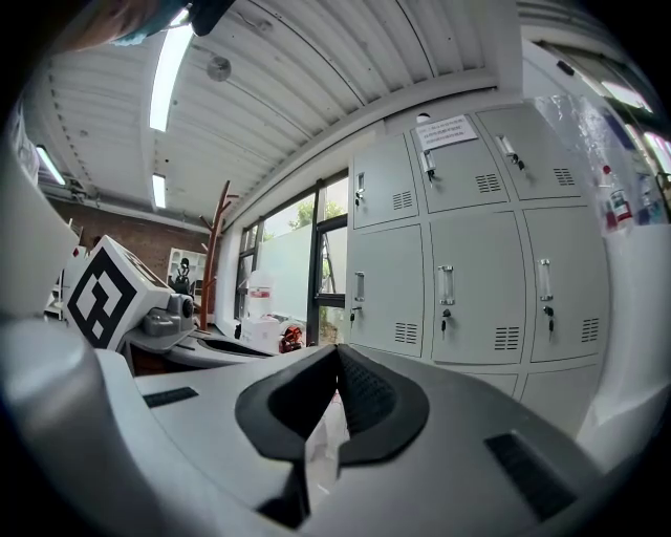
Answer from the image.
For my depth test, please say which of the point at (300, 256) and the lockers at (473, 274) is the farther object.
point at (300, 256)
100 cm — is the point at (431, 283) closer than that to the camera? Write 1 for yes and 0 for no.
1
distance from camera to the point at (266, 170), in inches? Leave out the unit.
83.8
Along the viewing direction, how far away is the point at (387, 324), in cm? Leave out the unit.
49.3
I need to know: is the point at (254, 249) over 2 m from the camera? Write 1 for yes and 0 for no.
1
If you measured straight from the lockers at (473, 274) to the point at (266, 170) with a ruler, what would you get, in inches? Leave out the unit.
108.7
